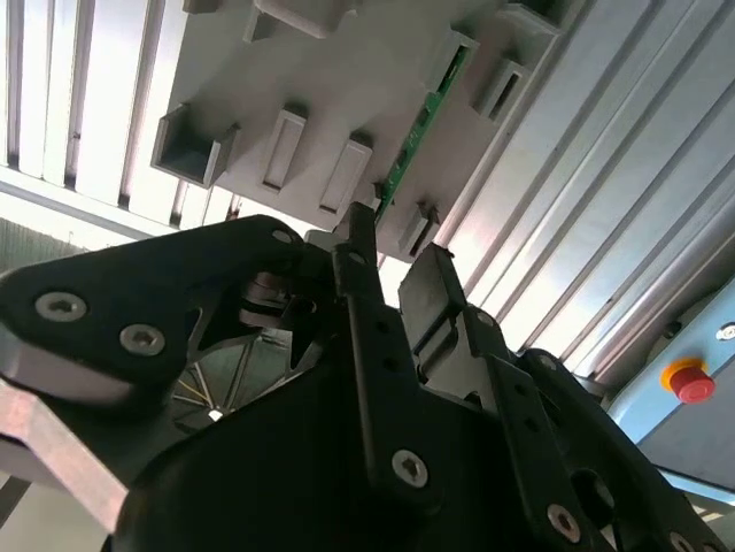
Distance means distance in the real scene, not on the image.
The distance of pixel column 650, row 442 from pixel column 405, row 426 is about 456mm.
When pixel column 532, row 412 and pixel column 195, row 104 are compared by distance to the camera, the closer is pixel column 532, row 412.
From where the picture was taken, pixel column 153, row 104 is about 305mm away.
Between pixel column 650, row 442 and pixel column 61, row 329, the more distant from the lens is pixel column 650, row 442.
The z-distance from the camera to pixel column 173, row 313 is 78mm.
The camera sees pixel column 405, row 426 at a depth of 72mm.
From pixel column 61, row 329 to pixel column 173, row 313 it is 17mm.
